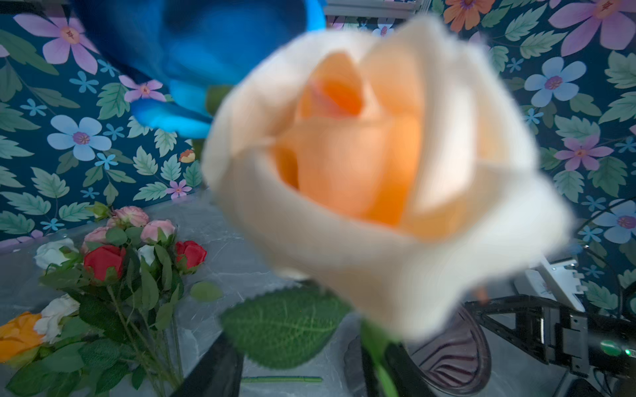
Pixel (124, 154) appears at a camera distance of 478 millimetres.
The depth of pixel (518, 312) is 289 millimetres.
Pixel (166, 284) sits 403 millimetres from the camera.
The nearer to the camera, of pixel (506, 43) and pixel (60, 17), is pixel (60, 17).
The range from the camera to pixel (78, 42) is 351 millimetres.
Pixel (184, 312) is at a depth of 405 millimetres.
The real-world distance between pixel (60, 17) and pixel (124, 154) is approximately 224 millimetres.
